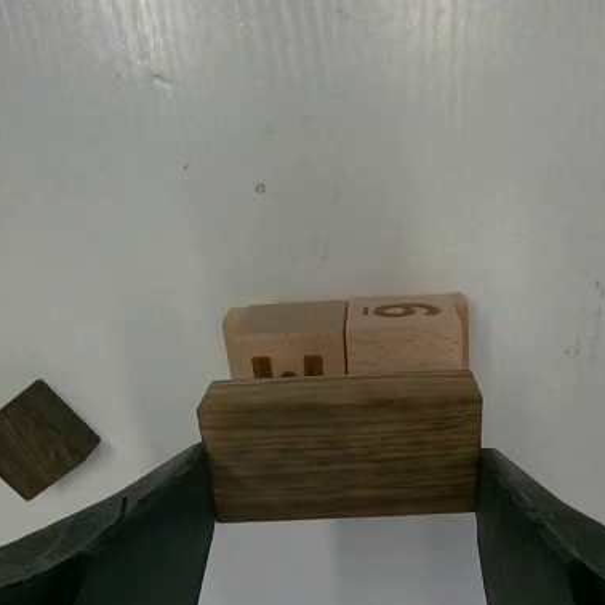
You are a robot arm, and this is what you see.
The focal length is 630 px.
Q1. Left or right of the gripper: the long dark-brown wood block at (32, 440)?
A1. left

Q2. Robot, how far forward along the tool axis is the long dark-brown wood block at (32, 440) from your fingertips, in cm? No need to be exact.
A2. 4

Q3. How far off is the long brown wood block at (332, 447) from whoever took this picture, in cm? No need to be exact.
A3. 13

